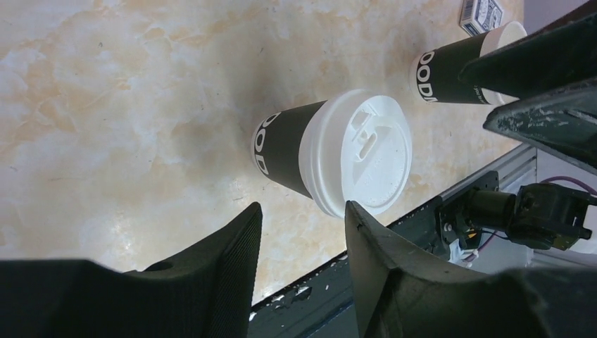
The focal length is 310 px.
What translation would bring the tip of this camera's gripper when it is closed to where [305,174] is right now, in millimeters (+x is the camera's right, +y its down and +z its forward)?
(1, -16, 35)

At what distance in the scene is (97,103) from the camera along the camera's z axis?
8.06 inches

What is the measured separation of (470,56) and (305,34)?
179 millimetres

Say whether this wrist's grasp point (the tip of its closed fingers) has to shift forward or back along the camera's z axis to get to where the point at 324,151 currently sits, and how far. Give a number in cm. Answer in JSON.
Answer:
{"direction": "forward", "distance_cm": 2.5}

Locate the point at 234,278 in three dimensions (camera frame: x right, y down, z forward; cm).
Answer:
(-2.1, 3.3, 9.1)

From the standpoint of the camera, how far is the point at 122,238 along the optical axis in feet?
0.729

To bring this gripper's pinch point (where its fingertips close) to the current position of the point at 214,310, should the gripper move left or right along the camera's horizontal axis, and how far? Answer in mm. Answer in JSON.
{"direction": "left", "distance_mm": 21}

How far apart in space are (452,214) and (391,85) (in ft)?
0.778

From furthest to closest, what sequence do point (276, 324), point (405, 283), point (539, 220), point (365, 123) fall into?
point (539, 220) > point (276, 324) > point (365, 123) > point (405, 283)

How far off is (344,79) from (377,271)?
0.915 feet

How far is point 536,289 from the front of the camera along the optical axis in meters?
0.032

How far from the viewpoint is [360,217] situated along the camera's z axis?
120mm

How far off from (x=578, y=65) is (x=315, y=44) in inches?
8.13

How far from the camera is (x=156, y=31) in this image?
0.725 feet

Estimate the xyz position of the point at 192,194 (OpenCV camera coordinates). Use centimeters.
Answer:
(-9.1, 2.1, 24.9)

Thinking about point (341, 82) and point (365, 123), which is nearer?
point (365, 123)

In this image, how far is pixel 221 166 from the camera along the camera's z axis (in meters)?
0.261

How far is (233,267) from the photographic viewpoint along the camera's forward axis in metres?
0.089

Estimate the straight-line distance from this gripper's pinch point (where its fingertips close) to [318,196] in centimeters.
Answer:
3.4

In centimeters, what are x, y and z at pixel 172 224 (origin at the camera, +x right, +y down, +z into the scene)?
(-10.5, 4.5, 24.3)

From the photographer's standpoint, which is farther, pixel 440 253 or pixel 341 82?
pixel 440 253

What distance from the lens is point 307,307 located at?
333 millimetres

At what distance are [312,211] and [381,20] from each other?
0.777ft

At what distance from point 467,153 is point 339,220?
0.964 feet

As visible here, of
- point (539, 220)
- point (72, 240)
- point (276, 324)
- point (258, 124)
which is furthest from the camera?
point (539, 220)

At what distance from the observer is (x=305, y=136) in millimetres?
185
